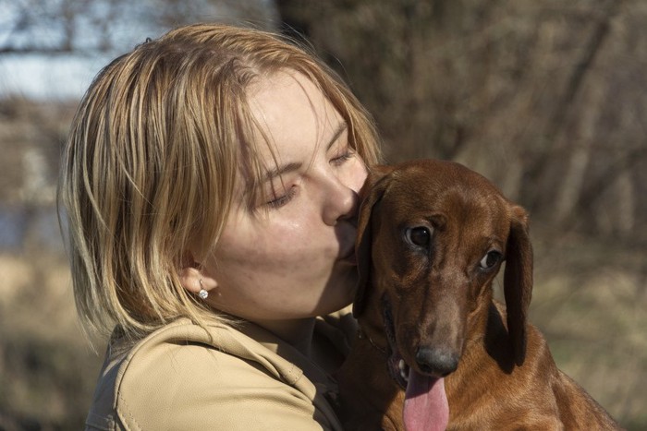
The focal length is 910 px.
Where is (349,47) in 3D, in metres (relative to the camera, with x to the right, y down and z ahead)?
(0.20, -1.28, 6.93)

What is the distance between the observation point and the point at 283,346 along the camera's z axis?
2867 millimetres

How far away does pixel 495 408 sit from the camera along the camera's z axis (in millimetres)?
2748

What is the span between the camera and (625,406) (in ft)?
25.2

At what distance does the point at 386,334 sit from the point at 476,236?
401 millimetres

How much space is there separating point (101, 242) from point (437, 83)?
14.6ft

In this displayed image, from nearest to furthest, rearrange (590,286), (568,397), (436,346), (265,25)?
(436,346)
(568,397)
(265,25)
(590,286)

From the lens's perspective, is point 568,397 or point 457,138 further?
point 457,138

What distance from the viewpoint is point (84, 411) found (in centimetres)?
877

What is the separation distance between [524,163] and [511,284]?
488cm

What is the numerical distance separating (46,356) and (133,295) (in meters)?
7.50

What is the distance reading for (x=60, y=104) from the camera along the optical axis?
8070mm

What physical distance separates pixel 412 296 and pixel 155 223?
803mm

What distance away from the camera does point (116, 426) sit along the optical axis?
2.42 metres

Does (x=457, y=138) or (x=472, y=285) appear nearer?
(x=472, y=285)

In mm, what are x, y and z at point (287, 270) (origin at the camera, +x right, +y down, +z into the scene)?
(-107, 167, 2744)

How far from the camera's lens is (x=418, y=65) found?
6.82m

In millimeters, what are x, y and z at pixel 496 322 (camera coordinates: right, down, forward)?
(564, 349, 2967)

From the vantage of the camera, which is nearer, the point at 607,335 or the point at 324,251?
the point at 324,251

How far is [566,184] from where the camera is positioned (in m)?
8.10

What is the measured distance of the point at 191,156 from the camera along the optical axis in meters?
2.71

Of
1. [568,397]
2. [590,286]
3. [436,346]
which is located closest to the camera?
[436,346]

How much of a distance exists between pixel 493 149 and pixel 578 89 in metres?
1.23
